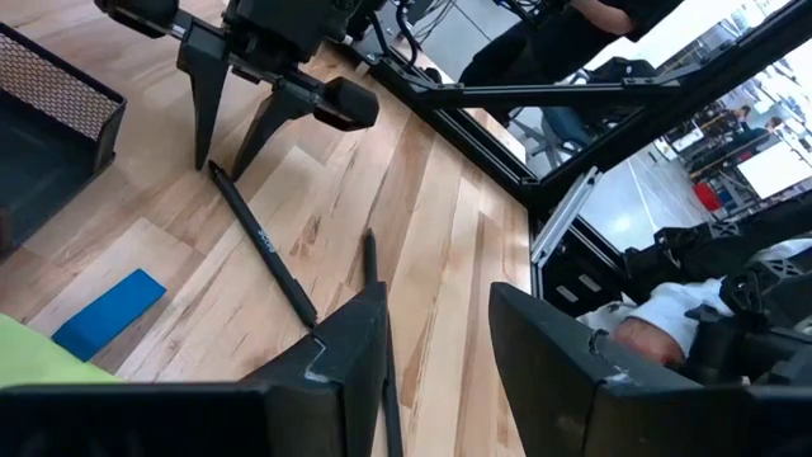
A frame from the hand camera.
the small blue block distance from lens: 0.199 meters
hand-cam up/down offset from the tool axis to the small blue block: Down by 0.058 meters
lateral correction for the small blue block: Left by 0.166 meters
